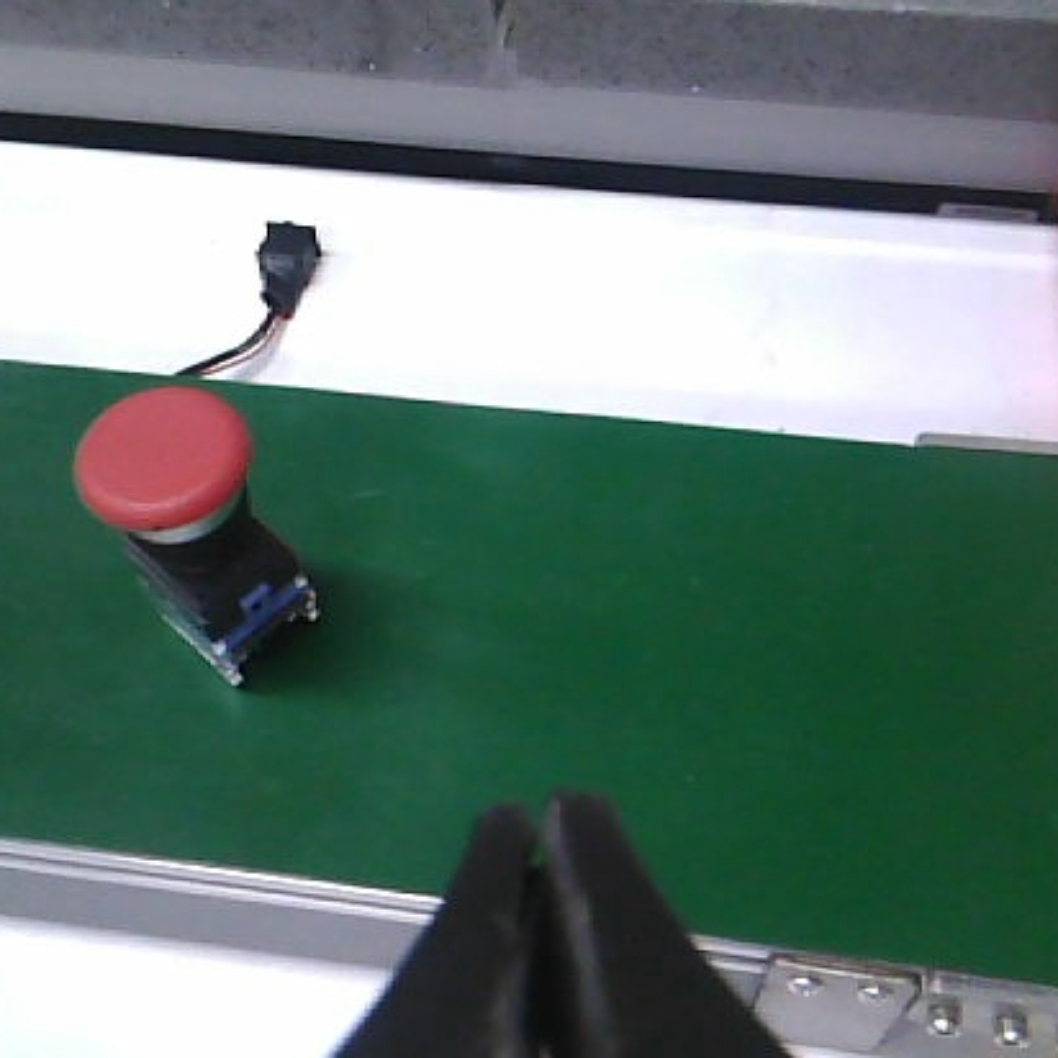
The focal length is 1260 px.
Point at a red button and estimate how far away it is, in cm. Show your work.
Location: (160, 463)
Edges: (79, 486), (247, 430)
Size in pixels = sqrt((247 - 79)**2 + (486 - 430)**2) = 177 px
Physical size ~ 3.5 cm
Depth = focal length * physical size / size in pixels = 1260 * 3.5 / 177 = 24.9 cm
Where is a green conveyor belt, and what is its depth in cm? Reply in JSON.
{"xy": [889, 699], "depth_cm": 31.9}
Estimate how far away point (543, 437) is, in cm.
36.7
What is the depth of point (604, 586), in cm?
34.0
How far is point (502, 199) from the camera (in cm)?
52.5
